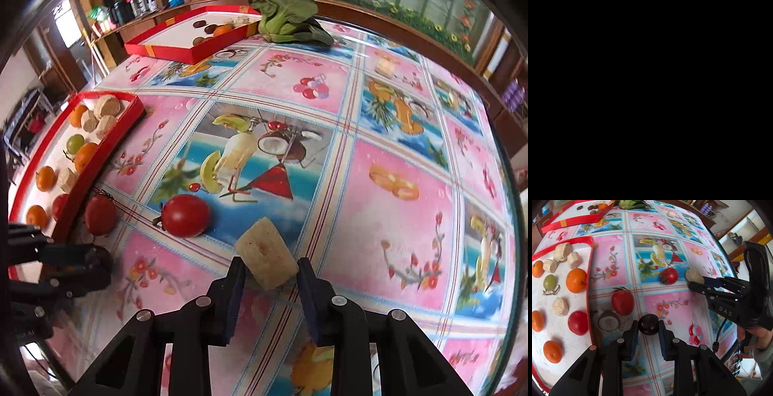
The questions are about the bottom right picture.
### What's the spatial distance between the pale chunk near (694, 275) and the printed counter near (622, 249)? (Unit: centimeters) Tell me briefly.
~14.8 cm

### camera distance: the loose tomato near (623, 303) less than the printed counter near (622, 249)? (yes/no)
yes

### Which is nearer in depth, the spot at pixel (614, 315) or the pale chunk near (694, 275)? Answer in a sentence.
The spot at pixel (614, 315) is nearer.

### how much deeper in the frame is the spot at pixel (723, 320) than the red tray near (579, 301)
(Unit: centimeters) Tell me briefly.
7.8 cm behind.

### From the camera's point of view, is the spot at pixel (581, 335) or the spot at pixel (639, 348) farther away? Answer in a sentence.
The spot at pixel (639, 348) is further.

### how far the red tray near (579, 301) from the dark plum near (648, 324)
(Unit: centimeters) Answer in a sentence.
That's roughly 10.7 cm.

